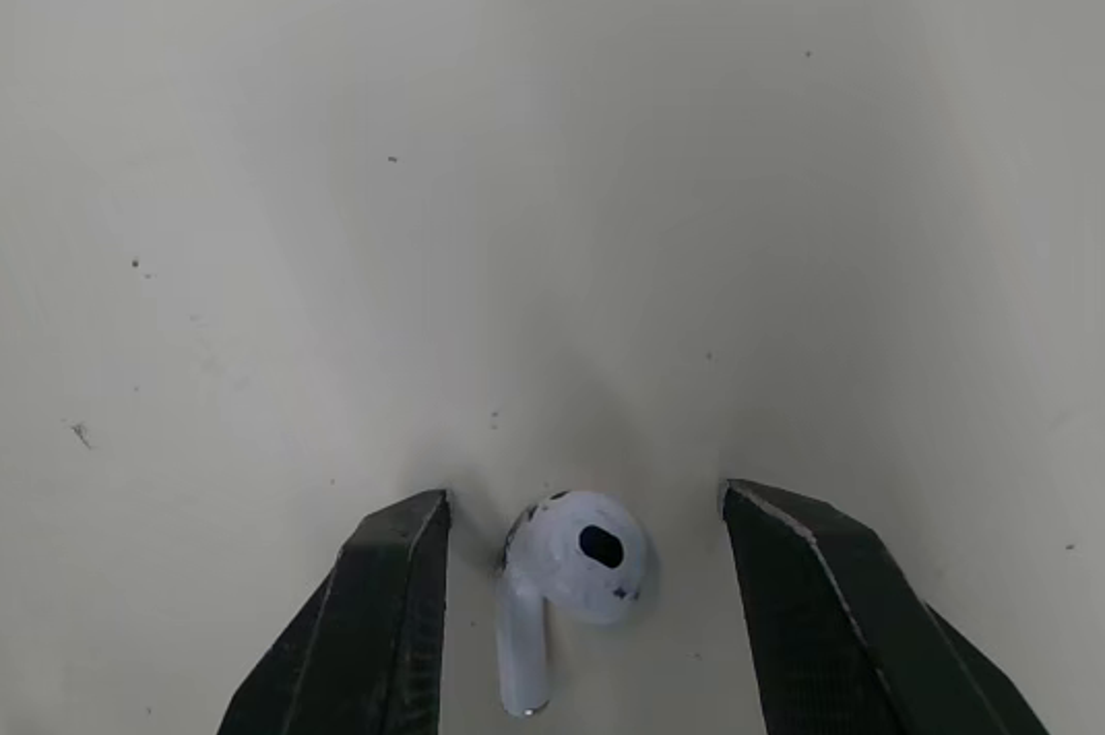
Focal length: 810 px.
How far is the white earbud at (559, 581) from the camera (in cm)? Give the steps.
Physical size ≈ 2.4 cm
Endpoints: (498, 646), (626, 511)
Size in pixels = √((626 - 498)² + (646 - 511)²) = 186 px
Depth = focal length · physical size / size in pixels = 810 · 2.4 / 186 = 10.5 cm
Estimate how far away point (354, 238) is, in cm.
9.7
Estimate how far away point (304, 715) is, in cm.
6.4
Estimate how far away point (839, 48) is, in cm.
9.2
